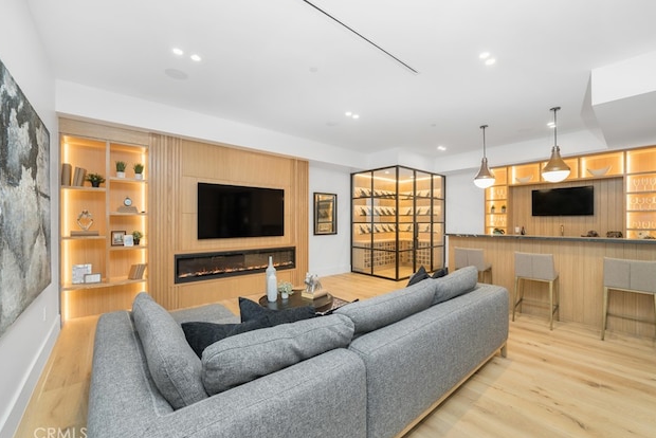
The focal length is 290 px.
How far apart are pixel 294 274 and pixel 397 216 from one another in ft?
7.85

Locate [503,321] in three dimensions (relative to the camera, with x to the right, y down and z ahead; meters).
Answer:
(1.53, 0.89, 2.60)

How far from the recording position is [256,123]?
4.53 m

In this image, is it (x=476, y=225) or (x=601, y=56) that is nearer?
(x=601, y=56)

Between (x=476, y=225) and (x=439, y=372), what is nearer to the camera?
(x=439, y=372)

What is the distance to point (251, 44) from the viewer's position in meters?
2.57

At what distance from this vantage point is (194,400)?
1.04 metres

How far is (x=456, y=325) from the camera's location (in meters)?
1.96

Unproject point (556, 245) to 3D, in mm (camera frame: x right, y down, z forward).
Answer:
(2822, 333, 3680)

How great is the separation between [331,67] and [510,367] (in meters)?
3.21

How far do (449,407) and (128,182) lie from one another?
4397mm

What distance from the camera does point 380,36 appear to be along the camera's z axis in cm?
245

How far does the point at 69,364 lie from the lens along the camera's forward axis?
8.44 ft

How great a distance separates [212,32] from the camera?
240 cm

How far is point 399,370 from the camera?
1.53 metres

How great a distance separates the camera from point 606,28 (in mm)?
2338

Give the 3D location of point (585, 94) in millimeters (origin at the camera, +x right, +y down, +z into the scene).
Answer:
(3037, -1469, 3497)

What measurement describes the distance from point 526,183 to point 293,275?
4931 mm

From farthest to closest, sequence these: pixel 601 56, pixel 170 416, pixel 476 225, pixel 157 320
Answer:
1. pixel 476 225
2. pixel 601 56
3. pixel 157 320
4. pixel 170 416

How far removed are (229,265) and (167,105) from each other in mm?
2466

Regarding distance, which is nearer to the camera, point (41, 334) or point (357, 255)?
point (41, 334)

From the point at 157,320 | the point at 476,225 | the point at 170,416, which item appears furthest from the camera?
the point at 476,225

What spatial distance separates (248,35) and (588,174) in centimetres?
596
